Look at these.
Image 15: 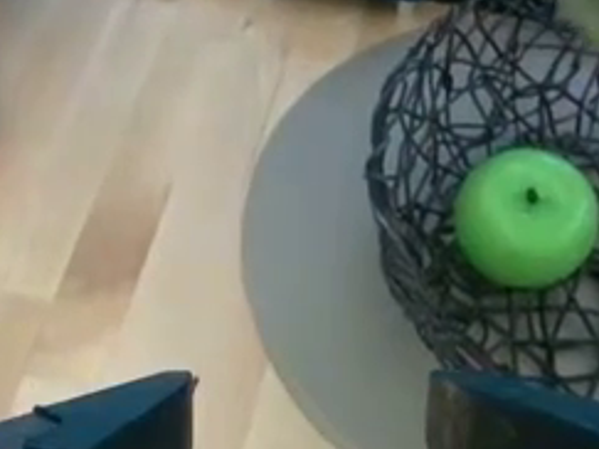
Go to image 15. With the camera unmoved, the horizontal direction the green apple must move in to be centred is left.
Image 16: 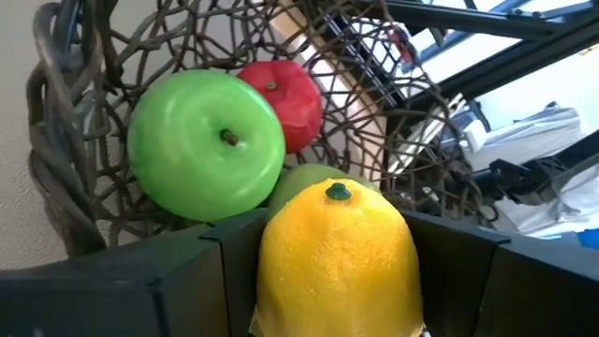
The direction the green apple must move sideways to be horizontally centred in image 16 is right.
